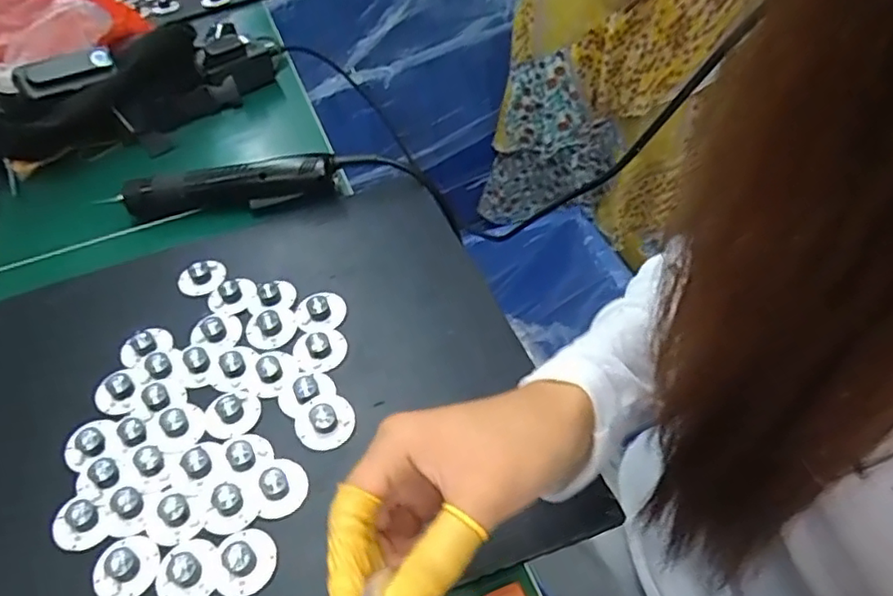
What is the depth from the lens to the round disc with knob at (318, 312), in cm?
48.2
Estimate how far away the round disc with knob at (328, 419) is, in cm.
41.4
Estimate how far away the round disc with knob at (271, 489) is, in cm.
39.0
